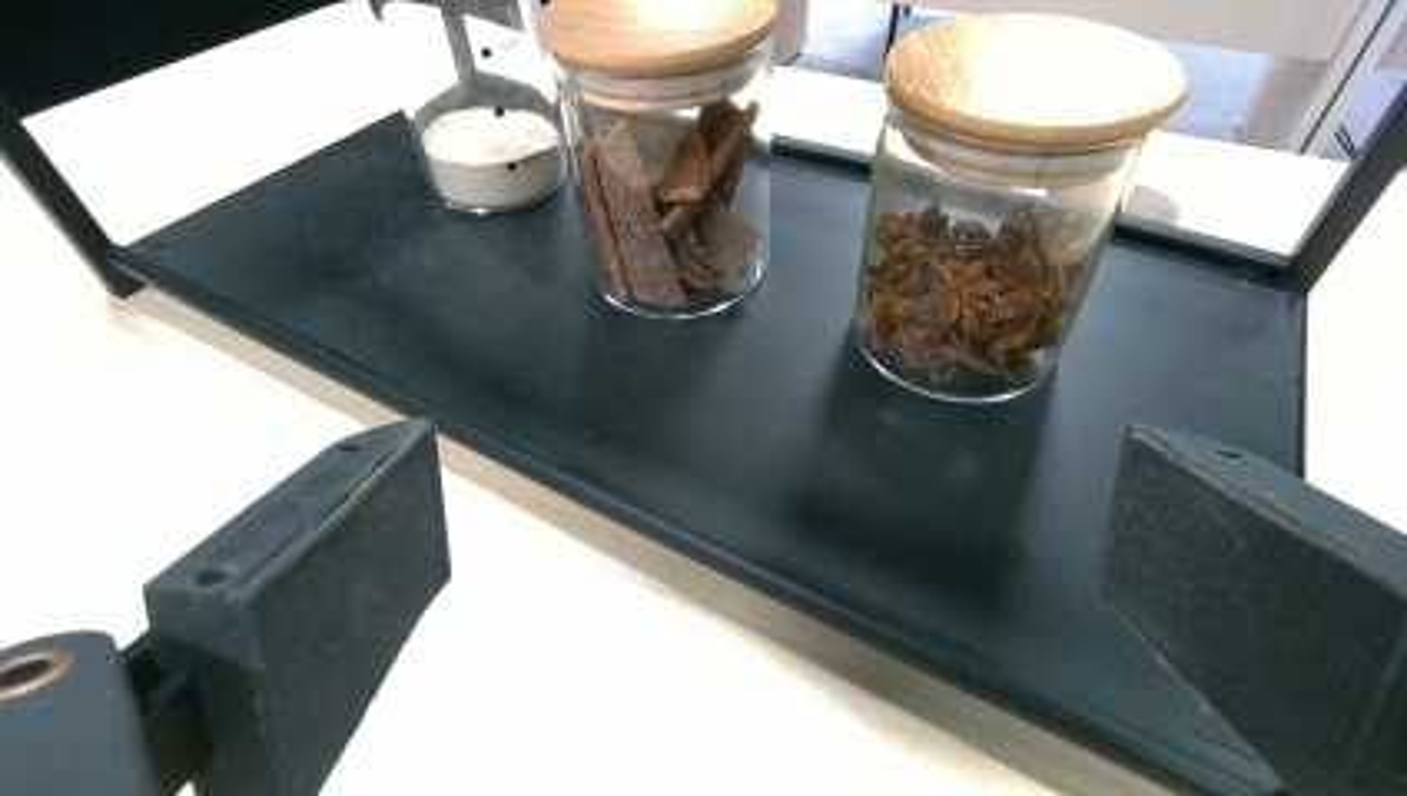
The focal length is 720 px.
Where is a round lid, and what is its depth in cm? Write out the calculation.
Pixel: (1023, 81)
Edges: (887, 81), (1186, 81)
Size in the image = 1186 − 887 = 299 px
Real size ≈ 6.6 cm
Distance from the camera = focal length × real size / size in the image = 720 × 6.6 / 299 = 15.9 cm
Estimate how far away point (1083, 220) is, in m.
0.173
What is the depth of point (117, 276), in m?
0.274
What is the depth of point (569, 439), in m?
0.209
